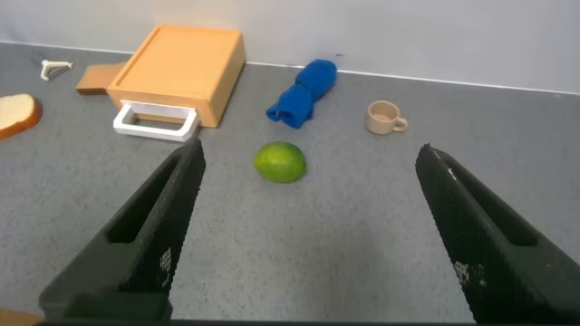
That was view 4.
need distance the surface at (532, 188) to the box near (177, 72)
649mm
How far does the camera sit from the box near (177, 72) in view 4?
550mm
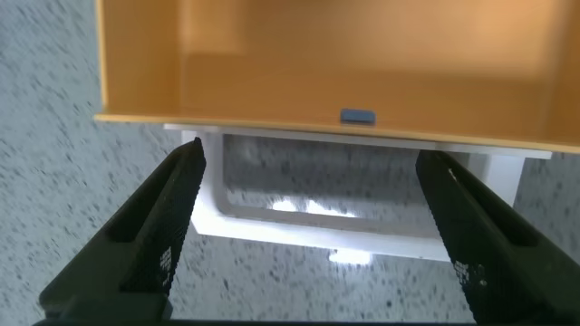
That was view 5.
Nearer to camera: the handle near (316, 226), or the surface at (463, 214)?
the surface at (463, 214)
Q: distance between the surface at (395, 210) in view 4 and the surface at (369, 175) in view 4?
71mm
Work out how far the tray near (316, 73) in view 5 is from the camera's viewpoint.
149mm
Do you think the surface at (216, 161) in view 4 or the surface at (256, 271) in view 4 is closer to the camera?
the surface at (256, 271) in view 4
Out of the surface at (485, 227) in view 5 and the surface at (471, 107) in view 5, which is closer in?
the surface at (485, 227) in view 5
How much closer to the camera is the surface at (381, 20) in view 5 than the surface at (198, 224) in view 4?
314mm
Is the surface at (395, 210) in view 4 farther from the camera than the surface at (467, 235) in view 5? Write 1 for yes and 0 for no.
1
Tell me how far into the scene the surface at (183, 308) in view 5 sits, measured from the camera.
204mm
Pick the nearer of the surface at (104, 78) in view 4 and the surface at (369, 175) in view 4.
the surface at (369, 175) in view 4
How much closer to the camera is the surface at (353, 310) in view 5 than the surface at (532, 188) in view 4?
285mm
